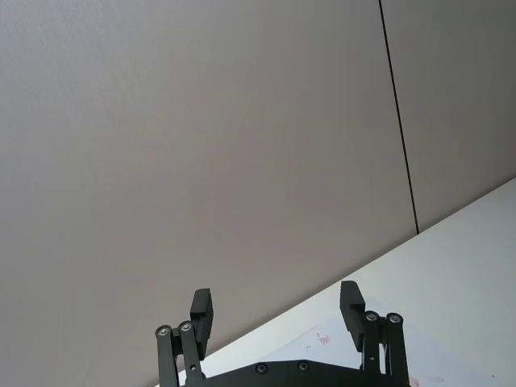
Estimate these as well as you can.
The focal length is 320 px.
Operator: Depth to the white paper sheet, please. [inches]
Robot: Estimated at 13.6 inches.
